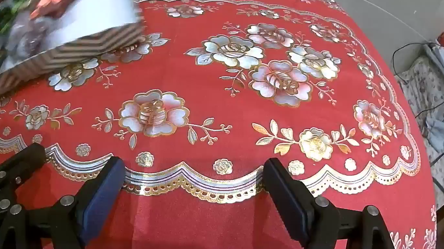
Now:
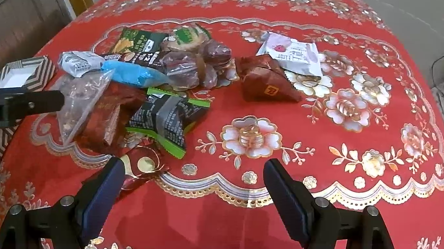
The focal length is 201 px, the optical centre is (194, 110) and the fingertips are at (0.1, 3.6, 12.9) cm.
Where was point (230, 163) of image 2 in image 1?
[125, 143]
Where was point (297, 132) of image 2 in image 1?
[210, 106]
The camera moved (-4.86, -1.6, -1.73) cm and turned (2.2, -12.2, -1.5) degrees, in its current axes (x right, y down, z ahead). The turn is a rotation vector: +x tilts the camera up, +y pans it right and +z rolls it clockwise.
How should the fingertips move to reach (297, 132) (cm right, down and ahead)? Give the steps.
Same point in image 1: (210, 106)
Lens distortion: too large to triangulate
Depth by eye: about 16.1 cm
Right of the camera: about 9.2 cm
Down from the camera: about 2.0 cm
From the fingertips = (right, down, depth) - fingertips = (9.2, 2.0, 16.1) - (0.1, 3.6, 12.9) = (9.1, -1.6, 3.2) cm
Between the fingers? no
